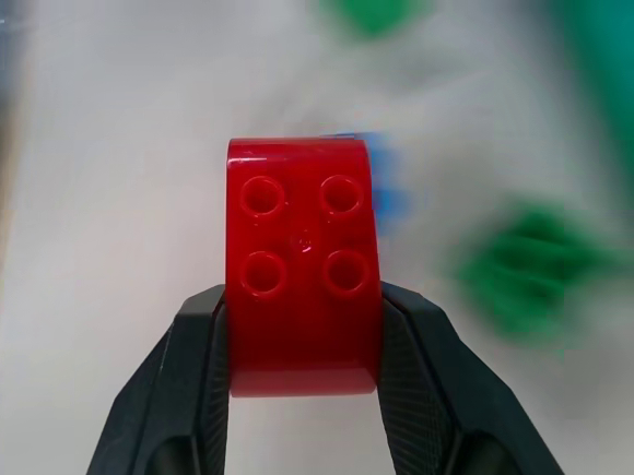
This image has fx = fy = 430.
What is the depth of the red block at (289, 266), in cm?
8.4
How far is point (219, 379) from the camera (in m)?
0.071
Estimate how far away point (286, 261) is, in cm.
8.6
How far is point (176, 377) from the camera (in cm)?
6.5
